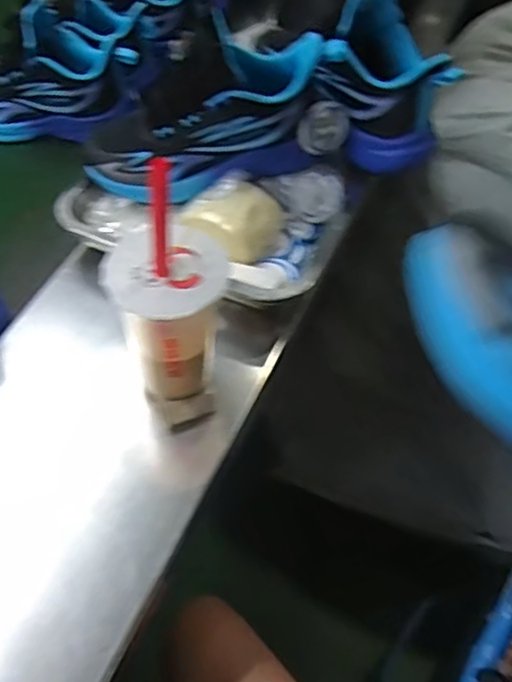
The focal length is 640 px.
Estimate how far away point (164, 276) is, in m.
0.424
